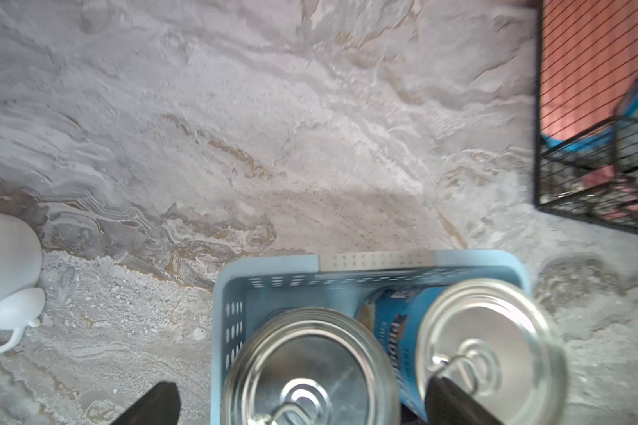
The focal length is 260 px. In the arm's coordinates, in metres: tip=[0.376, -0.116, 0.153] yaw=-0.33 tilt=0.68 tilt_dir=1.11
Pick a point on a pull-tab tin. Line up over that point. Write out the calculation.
Pull-tab tin: at (323, 352)
Where the gripper would land: (296, 364)
Offset right in the picture: about 0.013 m
Offset up in the picture: about 0.005 m
Picture right, in the arm's axes = (cos(yaw), sin(yaw)) = (cos(-0.33), sin(-0.33)) = (0.946, -0.324)
Picture up, in the arm's axes = (-sin(yaw), cos(yaw)) = (0.324, 0.946)
Move = offset right * picture right + offset up * picture up = 0.013 * (0.946, -0.324) + 0.005 * (0.324, 0.946) = (0.014, 0.001) m
Goal = tip + move = (0.376, -0.116) + (0.014, 0.001) = (0.390, -0.115) m
Distance to move = sqrt(0.014^2 + 0.001^2) = 0.014 m
Lined up before the move (within 0.02 m)? 0.014 < 0.02, so yes
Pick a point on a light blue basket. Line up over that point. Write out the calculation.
Light blue basket: at (267, 269)
Where the gripper would land: (296, 364)
Offset right in the picture: about -0.016 m
Offset up in the picture: about 0.045 m
Picture right, in the arm's axes = (cos(yaw), sin(yaw)) = (cos(-0.33), sin(-0.33)) = (0.946, -0.324)
Picture up, in the arm's axes = (-sin(yaw), cos(yaw)) = (0.324, 0.946)
Move = offset right * picture right + offset up * picture up = -0.016 * (0.946, -0.324) + 0.045 * (0.324, 0.946) = (-0.001, 0.048) m
Goal = tip + move = (0.376, -0.116) + (-0.001, 0.048) = (0.375, -0.068) m
Distance to move = sqrt((-0.001)^2 + 0.048^2) = 0.048 m
Lined up before the move (within 0.02 m)? 0.048 >= 0.02, so no
